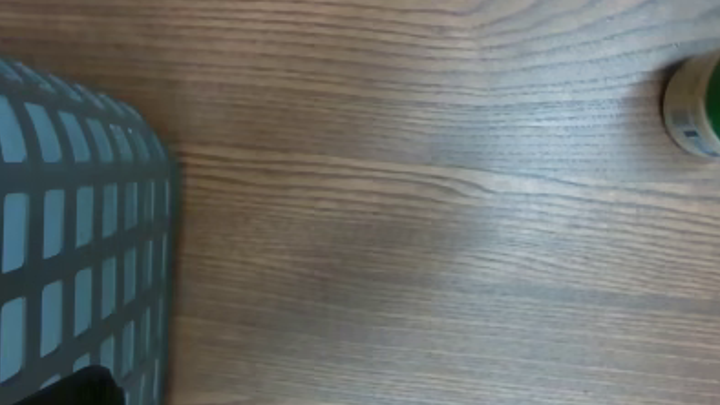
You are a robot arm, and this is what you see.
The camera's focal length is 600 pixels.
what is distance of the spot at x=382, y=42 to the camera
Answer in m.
0.373 metres
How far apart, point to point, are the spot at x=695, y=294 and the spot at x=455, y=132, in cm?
18.9 centimetres
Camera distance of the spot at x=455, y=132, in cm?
37.3 centimetres
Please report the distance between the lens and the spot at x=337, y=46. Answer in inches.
14.9 inches
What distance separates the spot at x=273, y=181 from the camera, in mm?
391 millimetres
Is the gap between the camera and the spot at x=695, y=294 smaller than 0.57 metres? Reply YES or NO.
YES
